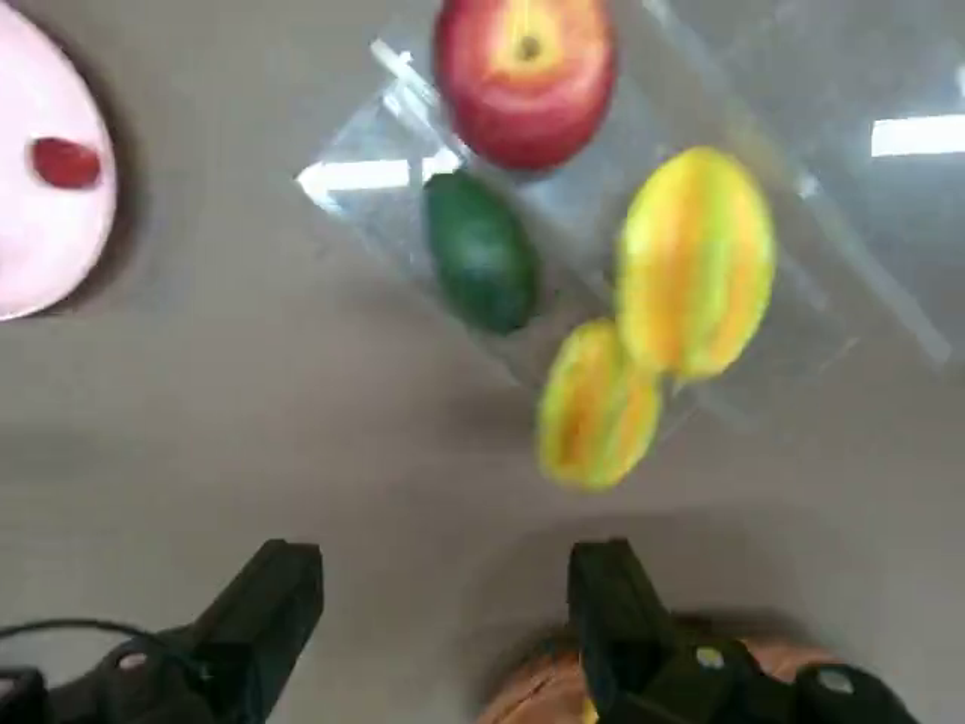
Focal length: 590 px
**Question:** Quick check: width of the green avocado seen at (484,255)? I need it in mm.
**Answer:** 53 mm

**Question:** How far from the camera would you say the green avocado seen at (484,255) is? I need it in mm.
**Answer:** 311 mm

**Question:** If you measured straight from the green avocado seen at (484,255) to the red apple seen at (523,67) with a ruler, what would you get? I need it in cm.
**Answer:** 10.9 cm

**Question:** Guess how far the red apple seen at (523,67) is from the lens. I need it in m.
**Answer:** 0.217 m

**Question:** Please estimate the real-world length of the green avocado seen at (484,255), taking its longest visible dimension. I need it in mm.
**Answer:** 93 mm

